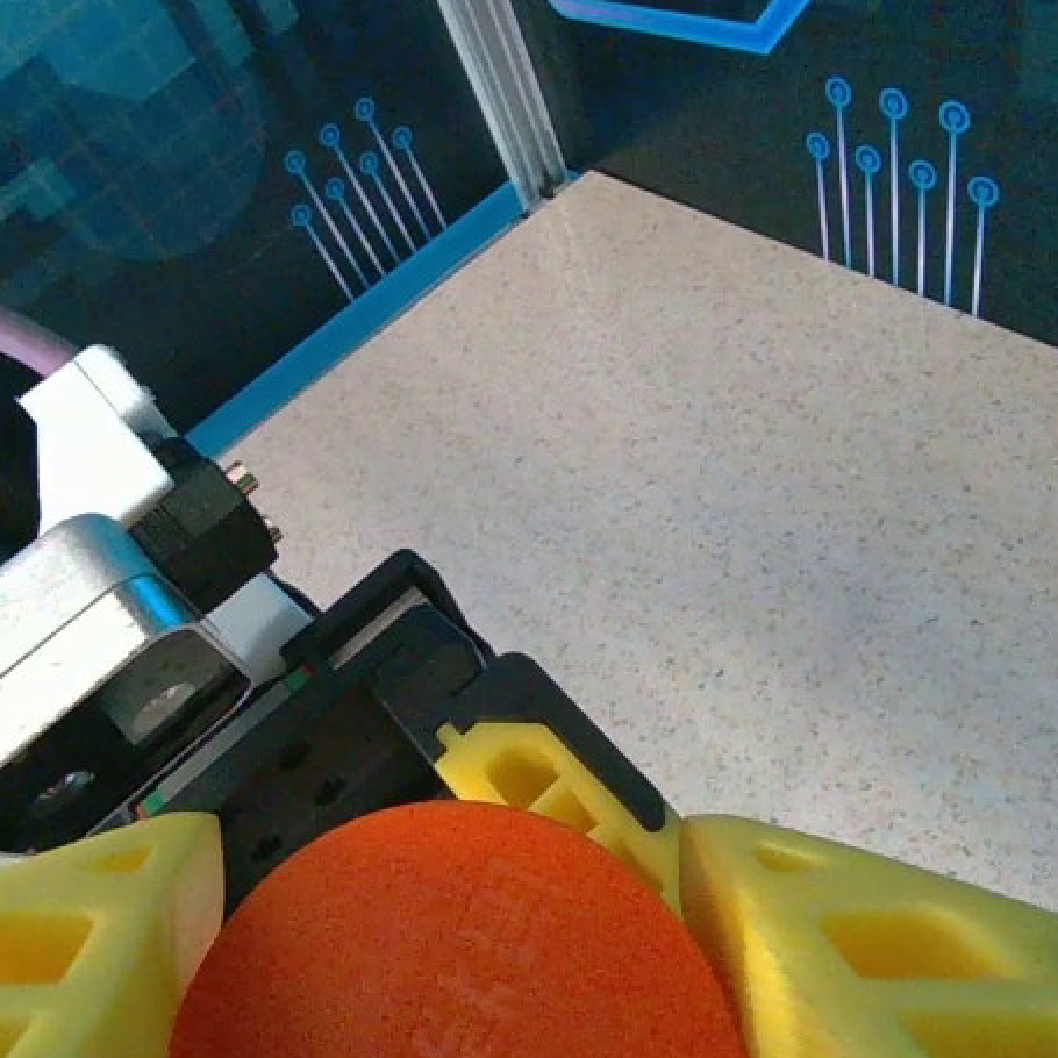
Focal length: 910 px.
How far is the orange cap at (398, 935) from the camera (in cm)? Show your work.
Actual size ≈ 3.9 cm
Endpoints: (219, 935), (689, 935)
Size in the image = 689 − 219 = 470 px
Distance = focal length × actual size ÷ size in the image = 910 × 3.9 ÷ 470 = 7.6 cm
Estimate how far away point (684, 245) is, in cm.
68.4
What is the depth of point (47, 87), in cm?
62.4
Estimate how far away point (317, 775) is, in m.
0.17
